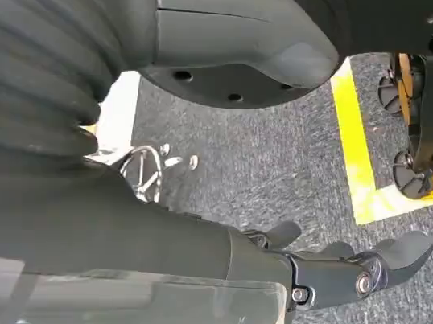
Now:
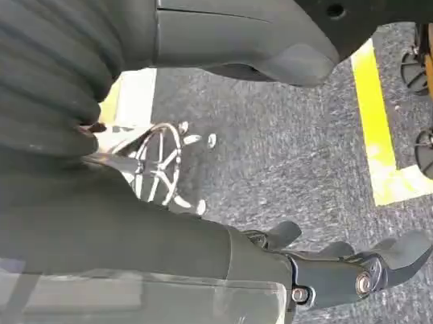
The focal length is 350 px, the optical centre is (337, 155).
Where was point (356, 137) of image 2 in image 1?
[336, 157]
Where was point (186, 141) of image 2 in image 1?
[167, 163]
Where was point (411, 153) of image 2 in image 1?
[390, 172]
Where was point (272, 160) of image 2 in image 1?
[254, 181]
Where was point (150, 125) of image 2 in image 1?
[130, 148]
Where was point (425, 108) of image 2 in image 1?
[402, 129]
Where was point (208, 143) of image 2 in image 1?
[189, 165]
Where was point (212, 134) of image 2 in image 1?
[194, 156]
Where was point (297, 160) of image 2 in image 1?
[279, 181]
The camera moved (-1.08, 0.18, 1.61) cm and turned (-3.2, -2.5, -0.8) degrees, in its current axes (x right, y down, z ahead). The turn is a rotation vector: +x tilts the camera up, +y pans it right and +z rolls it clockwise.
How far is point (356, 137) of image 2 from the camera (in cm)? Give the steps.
Same point in image 1: (336, 157)
Lens distortion: small
Corrected for the turn = (336, 157) rotated by (3.2, 2.5, 0.8) degrees = (351, 138)
Parallax in x = 351 - 356 = -5 px, too small to triangulate
Depth by eye ≈ 86.9 cm
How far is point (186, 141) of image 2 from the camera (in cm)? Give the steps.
Same point in image 1: (167, 163)
Lens distortion: small
Corrected for the turn = (167, 163) rotated by (3.2, 2.5, 0.8) degrees = (185, 141)
Parallax in x = 185 - 186 = -1 px, too small to triangulate
Depth by eye ≈ 129.7 cm
